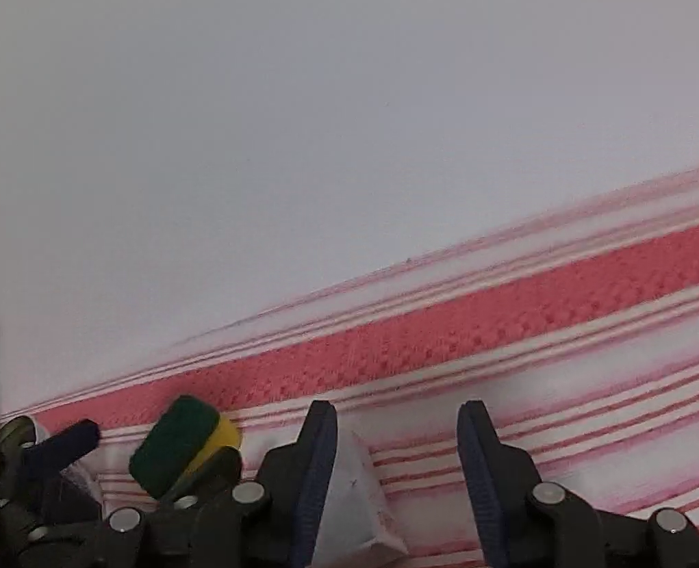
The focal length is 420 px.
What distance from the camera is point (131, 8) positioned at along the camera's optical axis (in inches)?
9.32

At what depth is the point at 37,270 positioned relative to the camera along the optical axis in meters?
0.393

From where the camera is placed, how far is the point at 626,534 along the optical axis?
6.0 cm

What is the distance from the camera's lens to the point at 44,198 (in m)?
0.337

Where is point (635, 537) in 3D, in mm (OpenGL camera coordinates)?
(56, -51, -59)

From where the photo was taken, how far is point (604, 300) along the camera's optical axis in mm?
217

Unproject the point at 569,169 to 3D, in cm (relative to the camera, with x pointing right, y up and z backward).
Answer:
(17.4, 9.4, -29.8)

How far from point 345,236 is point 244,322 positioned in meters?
0.124

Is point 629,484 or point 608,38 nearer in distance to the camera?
point 629,484

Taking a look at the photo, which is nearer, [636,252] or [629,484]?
[629,484]

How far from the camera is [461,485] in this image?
0.582 ft

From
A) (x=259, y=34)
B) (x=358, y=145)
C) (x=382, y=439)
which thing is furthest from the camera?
(x=358, y=145)

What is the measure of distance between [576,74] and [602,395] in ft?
0.751

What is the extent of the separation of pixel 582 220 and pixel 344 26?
0.223 m

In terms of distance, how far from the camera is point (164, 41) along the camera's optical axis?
255 millimetres

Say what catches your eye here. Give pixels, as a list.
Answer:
- sponge [177,443]
- white folded packet [359,524]

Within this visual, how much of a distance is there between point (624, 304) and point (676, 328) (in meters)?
0.037

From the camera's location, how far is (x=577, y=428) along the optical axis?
169 millimetres
